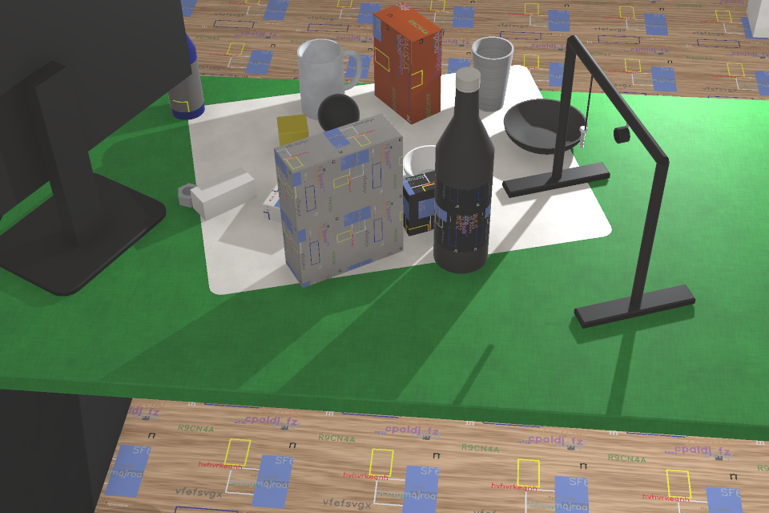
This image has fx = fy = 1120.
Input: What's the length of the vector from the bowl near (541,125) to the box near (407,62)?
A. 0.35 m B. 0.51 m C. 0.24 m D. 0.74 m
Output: C.
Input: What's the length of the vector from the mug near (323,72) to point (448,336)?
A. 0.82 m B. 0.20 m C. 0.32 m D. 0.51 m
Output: D.
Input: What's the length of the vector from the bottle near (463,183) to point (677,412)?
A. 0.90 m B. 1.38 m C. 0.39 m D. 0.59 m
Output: C.
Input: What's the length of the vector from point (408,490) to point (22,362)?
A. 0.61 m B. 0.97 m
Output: B.
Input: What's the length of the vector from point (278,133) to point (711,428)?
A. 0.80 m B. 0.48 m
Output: A.
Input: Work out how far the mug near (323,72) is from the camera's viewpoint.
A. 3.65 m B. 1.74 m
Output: B.
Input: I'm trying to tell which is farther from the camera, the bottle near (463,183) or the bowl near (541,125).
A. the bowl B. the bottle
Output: A.
